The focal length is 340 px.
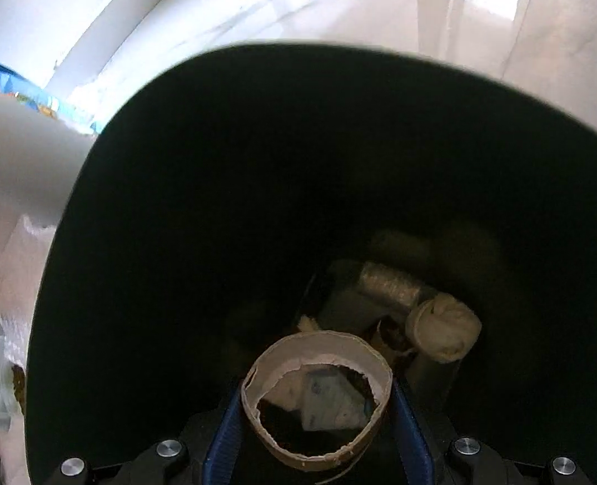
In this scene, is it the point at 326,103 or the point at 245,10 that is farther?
the point at 245,10

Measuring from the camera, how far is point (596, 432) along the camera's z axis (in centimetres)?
8.7

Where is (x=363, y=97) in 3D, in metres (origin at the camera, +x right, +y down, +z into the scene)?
(0.020, -0.047, 0.101)

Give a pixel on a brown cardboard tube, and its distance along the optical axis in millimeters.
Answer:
(319, 401), 295 millimeters

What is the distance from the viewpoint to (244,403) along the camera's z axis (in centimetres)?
10.4

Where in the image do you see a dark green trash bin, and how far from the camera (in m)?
[152, 228], 0.136 m

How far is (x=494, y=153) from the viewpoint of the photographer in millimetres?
96

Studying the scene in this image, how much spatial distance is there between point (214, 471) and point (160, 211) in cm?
10.3

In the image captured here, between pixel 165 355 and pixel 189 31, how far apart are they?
576 mm

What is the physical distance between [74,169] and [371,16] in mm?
456

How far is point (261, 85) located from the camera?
107 mm

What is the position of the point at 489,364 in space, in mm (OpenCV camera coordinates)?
(159, 96, 237)

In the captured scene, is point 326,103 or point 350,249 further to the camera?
point 350,249

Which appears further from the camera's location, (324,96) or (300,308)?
(300,308)

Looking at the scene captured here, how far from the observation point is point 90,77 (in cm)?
55.0

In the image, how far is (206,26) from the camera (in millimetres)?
504

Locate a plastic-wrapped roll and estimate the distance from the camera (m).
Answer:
(388, 285), 0.315 m

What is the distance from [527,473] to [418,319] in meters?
0.24

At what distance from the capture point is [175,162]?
127mm

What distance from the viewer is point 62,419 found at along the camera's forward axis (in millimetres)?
103

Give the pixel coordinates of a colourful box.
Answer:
[17, 90]
